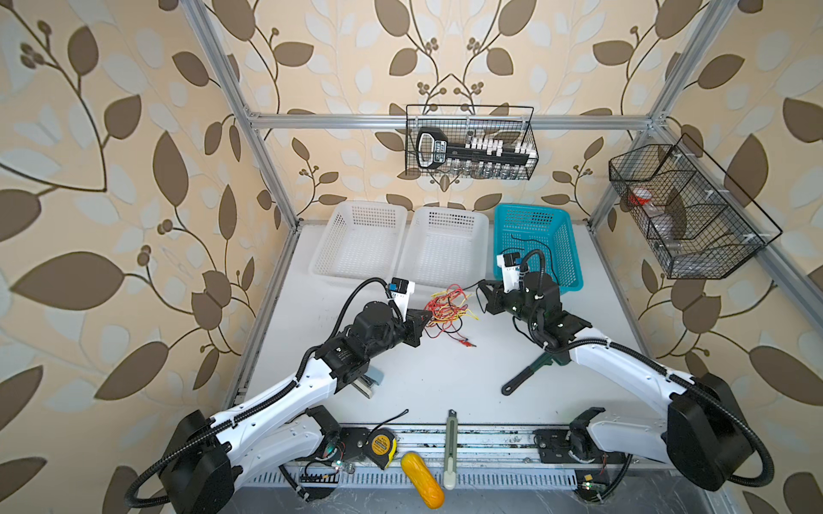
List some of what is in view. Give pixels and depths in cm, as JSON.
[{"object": "yellow corn cob toy", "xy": [421, 477], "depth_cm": 68.1}, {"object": "green black pipe wrench", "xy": [540, 363], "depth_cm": 86.5}, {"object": "black socket tool set", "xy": [434, 150], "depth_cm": 85.5}, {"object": "aluminium frame", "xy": [382, 453], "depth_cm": 71.2}, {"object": "yellow black tape measure", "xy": [380, 445], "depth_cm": 72.4}, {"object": "white utility knife", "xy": [451, 422], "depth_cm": 77.9}]
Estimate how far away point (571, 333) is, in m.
0.597
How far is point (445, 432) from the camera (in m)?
0.772
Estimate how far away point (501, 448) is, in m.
0.760
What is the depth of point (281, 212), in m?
1.195
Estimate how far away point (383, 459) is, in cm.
70.9
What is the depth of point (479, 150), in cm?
84.2
